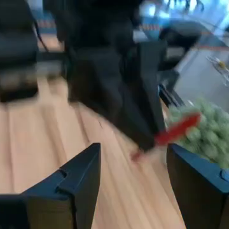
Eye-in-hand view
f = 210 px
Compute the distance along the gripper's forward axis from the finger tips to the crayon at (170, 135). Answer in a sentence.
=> Counting only the direction the gripper points, the crayon at (170, 135) is ahead of the jaw tips by 0.8in.
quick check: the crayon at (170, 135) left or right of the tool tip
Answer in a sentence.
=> Compared with the jaws, the crayon at (170, 135) is off to the right.
